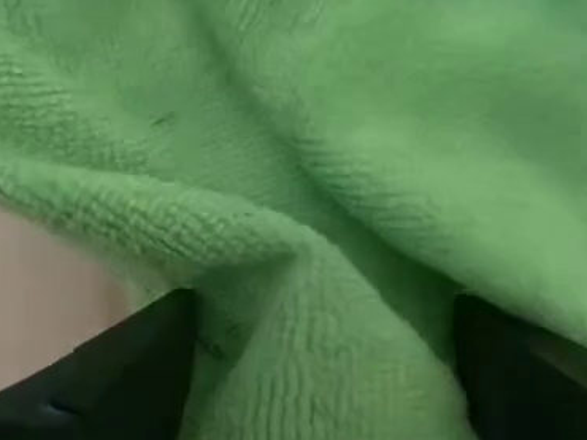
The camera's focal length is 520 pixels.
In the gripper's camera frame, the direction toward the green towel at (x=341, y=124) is up.
